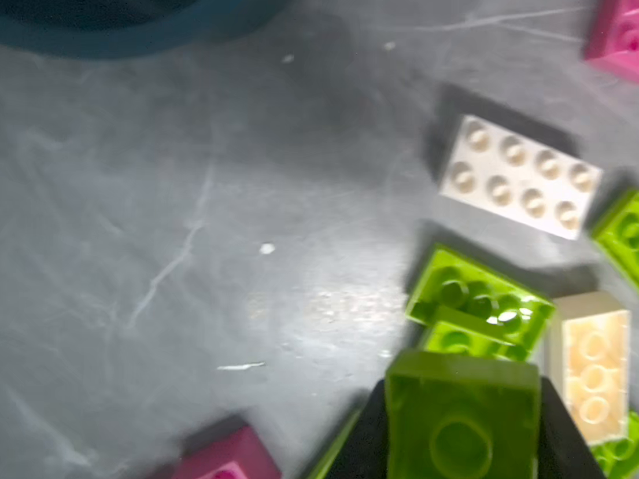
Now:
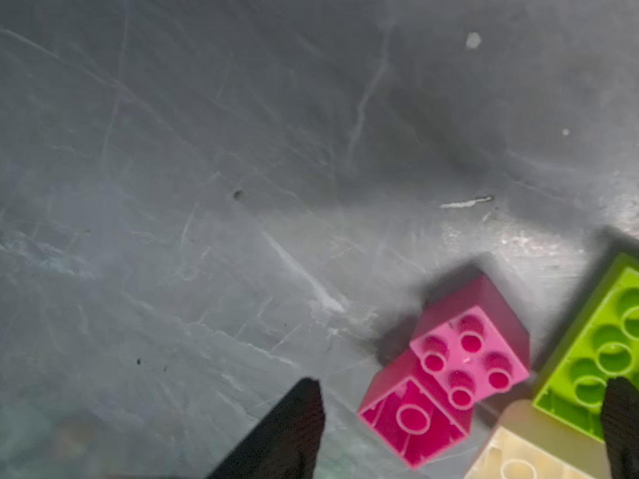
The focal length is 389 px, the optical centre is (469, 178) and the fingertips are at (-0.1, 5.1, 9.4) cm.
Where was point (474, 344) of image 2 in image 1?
out of view
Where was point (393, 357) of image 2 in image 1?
out of view
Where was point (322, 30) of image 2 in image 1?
[128, 217]
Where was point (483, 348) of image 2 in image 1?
out of view
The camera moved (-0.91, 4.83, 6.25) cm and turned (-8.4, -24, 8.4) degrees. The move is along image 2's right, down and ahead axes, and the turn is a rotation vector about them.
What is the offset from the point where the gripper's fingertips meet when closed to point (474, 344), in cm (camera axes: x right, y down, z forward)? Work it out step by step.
Match in image 1: out of view, so can't triangulate
Estimated depth ≈ 13.2 cm
Right of the camera ≈ 0.2 cm
Down from the camera ≈ 5.3 cm
Offset = (right, down, depth) - fingertips = (0.2, 5.3, 13.2) - (-0.1, 5.1, 9.4) = (0.3, 0.2, 3.8) cm
Is that point where the fingertips would close? no
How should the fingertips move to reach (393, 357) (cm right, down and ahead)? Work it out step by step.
Match in image 1: out of view, so can't triangulate
Estimated depth ≈ 16.5 cm
Right of the camera ≈ -3.2 cm
Down from the camera ≈ 7.1 cm
Offset = (right, down, depth) - fingertips = (-3.2, 7.1, 16.5) - (-0.1, 5.1, 9.4) = (-3.1, 2.0, 7.1) cm
Is that point where the fingertips would close? no
